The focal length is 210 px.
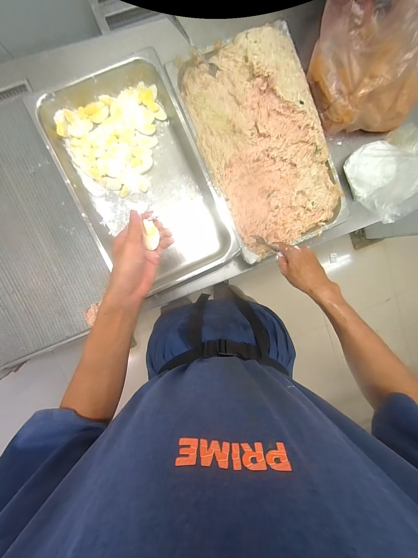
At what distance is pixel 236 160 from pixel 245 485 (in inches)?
23.82

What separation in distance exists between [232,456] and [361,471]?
11.5cm

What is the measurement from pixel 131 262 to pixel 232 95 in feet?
1.669

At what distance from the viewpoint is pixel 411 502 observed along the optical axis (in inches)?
6.96

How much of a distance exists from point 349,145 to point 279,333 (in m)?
0.645

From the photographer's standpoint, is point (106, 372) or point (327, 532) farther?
point (106, 372)

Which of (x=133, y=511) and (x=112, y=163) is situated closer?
(x=133, y=511)

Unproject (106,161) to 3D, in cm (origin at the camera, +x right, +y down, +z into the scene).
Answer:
(-26.4, -30.1, 54.8)

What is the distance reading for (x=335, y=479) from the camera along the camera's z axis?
0.170 metres

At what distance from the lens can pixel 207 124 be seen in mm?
520

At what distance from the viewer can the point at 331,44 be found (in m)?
0.548

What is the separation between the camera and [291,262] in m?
0.457

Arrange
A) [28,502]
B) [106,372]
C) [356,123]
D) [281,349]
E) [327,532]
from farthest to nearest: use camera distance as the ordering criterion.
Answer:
[356,123] → [281,349] → [106,372] → [28,502] → [327,532]

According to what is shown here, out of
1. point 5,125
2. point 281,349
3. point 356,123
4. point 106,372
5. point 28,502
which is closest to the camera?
point 28,502

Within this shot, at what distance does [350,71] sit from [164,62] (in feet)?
1.582

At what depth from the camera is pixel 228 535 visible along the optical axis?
0.441 feet

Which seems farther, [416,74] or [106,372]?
[416,74]

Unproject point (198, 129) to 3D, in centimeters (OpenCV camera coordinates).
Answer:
(-2.6, -37.3, 53.3)

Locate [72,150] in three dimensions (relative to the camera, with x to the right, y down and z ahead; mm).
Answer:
(-351, -332, 549)

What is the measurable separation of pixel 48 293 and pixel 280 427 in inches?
25.81

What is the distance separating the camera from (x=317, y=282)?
42.2cm

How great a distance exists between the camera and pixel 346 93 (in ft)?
1.819

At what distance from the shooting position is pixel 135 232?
13.23 inches
